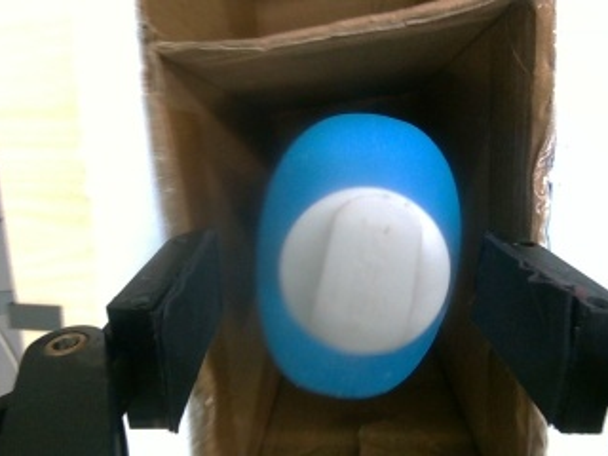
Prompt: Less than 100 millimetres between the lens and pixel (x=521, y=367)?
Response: Yep.

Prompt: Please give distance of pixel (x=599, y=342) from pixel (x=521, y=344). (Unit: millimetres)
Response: 16 millimetres.

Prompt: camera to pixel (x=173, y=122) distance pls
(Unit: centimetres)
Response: 11.0 centimetres.

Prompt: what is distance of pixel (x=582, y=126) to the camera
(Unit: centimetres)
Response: 25.0 centimetres.

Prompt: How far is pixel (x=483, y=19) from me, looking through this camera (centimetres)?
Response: 10.9 centimetres.

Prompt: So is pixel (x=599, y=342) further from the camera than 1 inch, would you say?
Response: Yep.

